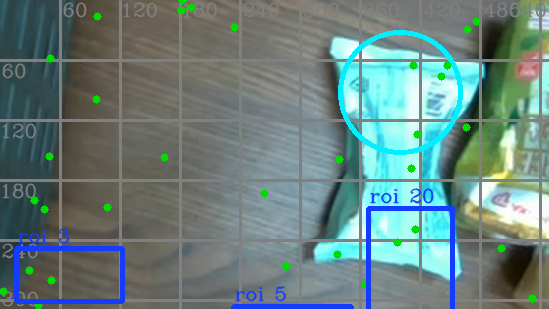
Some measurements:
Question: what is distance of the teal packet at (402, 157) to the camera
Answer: About 32.8 cm.

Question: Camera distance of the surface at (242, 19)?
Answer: About 36.1 cm.

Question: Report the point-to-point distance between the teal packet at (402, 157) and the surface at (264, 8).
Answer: About 12.3 cm.

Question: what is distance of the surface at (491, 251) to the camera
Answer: About 36.0 cm.

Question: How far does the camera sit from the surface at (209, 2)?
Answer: About 36.1 cm.

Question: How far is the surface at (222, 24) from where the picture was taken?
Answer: About 36.0 cm.

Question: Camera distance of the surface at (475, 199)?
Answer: About 31.9 cm.

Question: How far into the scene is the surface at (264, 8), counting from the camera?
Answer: About 36.3 cm.

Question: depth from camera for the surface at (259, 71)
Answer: About 35.9 cm.

